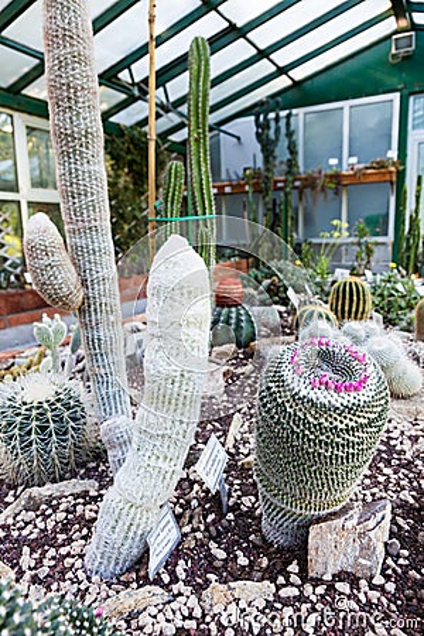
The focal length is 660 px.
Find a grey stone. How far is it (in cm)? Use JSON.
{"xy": [349, 540], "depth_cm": 80.7}
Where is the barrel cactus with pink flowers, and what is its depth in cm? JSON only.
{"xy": [314, 433], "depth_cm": 74.9}
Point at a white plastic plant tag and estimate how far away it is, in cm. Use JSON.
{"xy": [163, 540], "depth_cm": 82.2}
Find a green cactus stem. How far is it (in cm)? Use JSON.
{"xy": [159, 407], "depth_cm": 79.8}
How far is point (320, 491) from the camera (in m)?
0.78
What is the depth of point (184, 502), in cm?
96.4
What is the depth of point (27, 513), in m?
0.97
